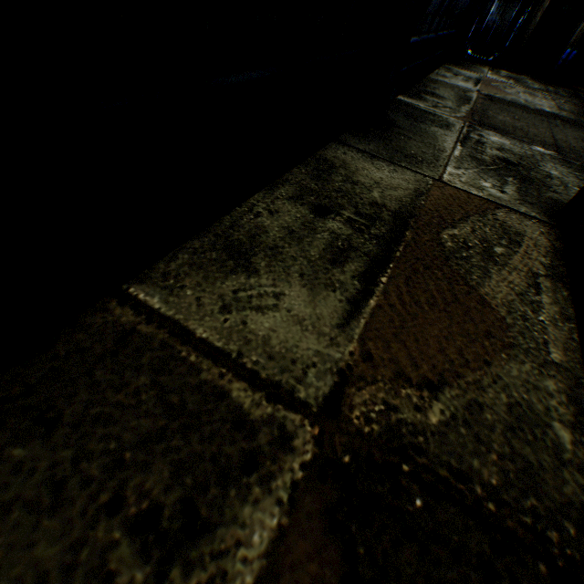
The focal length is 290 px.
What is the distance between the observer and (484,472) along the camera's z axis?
182 cm

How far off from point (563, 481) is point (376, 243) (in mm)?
2364

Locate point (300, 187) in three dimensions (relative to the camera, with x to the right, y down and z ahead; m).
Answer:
(0.11, -1.35, 3.77)

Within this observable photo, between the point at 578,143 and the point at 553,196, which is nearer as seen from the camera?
the point at 553,196

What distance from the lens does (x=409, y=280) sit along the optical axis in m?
2.91

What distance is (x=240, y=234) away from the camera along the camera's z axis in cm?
294

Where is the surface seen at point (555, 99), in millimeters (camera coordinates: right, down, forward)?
(10833, -7904, 12016)

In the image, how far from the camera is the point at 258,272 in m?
2.63

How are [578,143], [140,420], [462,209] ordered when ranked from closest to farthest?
[140,420] → [462,209] → [578,143]

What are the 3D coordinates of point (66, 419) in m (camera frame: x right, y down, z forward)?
(-1.26, 0.71, 1.63)

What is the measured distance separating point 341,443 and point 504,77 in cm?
1928

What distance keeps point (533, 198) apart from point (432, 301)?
3.73 metres

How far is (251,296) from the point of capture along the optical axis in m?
2.44

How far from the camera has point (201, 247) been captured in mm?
2719

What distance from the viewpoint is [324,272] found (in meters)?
2.78

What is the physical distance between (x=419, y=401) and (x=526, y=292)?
6.77 feet

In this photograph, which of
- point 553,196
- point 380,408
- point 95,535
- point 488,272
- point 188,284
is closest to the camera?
point 95,535

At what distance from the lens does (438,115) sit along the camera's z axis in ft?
23.9

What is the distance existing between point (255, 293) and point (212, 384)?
844 millimetres

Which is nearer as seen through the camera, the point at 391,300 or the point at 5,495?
the point at 5,495

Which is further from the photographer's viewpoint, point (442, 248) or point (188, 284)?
point (442, 248)

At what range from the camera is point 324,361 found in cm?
214

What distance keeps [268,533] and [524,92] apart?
55.7ft
